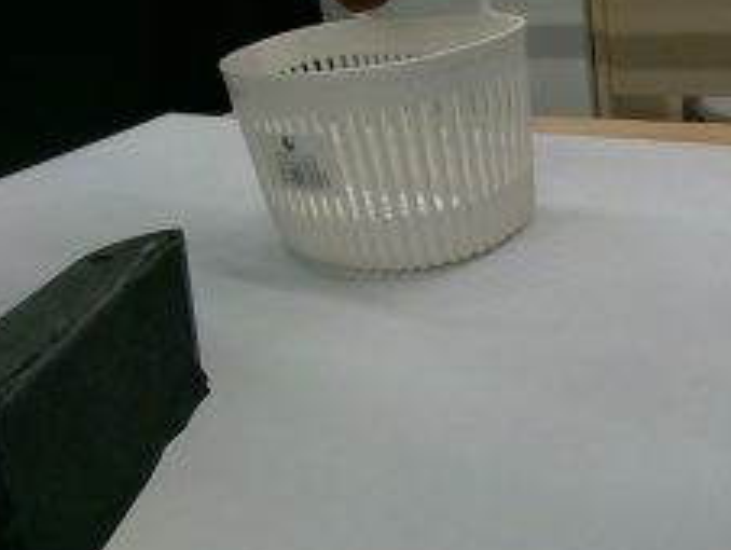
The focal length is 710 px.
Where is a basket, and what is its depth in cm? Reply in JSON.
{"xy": [380, 101], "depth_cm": 29.6}
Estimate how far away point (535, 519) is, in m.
0.194
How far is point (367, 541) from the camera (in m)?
0.196
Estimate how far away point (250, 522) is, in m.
0.209
